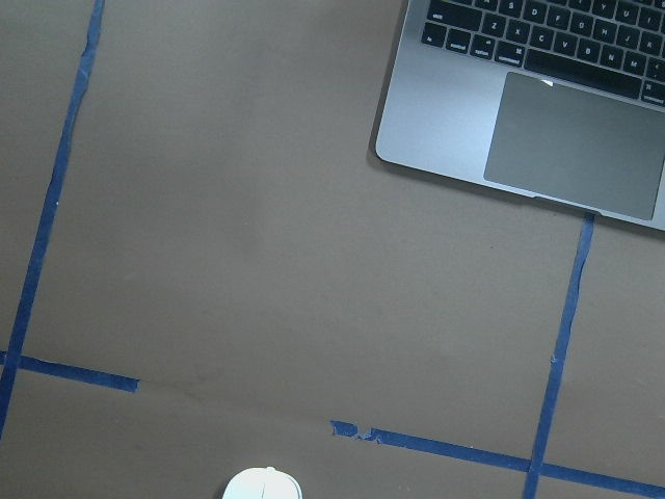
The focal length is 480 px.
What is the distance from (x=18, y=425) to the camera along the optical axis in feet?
1.137

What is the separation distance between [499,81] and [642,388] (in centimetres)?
26.2

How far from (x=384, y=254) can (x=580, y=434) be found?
20.4cm

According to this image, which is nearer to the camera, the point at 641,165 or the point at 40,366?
the point at 40,366

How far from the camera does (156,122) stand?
0.358 metres

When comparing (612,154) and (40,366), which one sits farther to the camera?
(612,154)

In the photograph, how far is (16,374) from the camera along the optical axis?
0.348 meters

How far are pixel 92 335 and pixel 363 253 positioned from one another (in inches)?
8.13

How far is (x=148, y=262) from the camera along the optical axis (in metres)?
0.355

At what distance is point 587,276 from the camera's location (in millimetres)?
373

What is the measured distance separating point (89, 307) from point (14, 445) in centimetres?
11.3

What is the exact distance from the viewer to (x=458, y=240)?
0.368 meters

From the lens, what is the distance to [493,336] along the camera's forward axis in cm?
36.8

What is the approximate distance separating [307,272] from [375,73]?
0.527 feet

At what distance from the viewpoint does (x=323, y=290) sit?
1.186 ft

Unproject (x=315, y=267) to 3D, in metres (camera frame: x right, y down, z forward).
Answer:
(-0.013, 0.011, 0.362)

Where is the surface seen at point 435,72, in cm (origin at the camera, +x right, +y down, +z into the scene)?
(7.8, -13.7, 36.7)

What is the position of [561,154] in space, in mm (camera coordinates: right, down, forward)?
(176, -75, 371)

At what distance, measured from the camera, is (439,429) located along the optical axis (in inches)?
14.31

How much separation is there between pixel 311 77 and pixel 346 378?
0.228 meters
